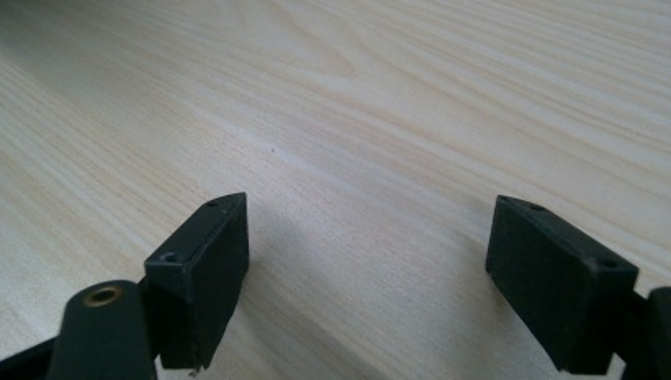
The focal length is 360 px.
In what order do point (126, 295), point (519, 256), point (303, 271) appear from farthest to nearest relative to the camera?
point (303, 271) → point (519, 256) → point (126, 295)

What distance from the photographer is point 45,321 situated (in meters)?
0.10

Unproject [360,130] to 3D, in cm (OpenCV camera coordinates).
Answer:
(0.9, -2.2, 13.1)

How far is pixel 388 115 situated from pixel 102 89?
11.4 centimetres

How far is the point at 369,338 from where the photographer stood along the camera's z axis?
96 millimetres

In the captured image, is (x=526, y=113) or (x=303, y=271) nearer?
(x=303, y=271)

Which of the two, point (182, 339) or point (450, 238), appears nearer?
point (182, 339)

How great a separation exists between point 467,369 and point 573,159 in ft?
0.27

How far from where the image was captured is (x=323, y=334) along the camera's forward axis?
96 mm

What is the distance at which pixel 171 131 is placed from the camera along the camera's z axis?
13.0 centimetres

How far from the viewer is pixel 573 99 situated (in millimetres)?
140

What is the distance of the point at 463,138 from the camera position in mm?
130

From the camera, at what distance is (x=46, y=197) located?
0.382 feet

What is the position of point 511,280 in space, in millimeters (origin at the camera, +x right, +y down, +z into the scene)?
(41, 21, 82)

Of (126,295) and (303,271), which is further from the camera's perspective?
(303,271)

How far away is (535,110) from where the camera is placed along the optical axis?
5.39 inches

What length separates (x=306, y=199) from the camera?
0.12 m

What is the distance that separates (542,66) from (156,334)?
16.6 cm

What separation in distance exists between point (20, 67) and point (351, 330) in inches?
6.69

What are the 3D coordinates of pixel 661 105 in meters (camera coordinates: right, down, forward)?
(0.127, -0.033, 0.138)

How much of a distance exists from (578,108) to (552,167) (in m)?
0.03

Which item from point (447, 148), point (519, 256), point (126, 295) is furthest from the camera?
point (447, 148)

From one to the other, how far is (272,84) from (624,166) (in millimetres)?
132
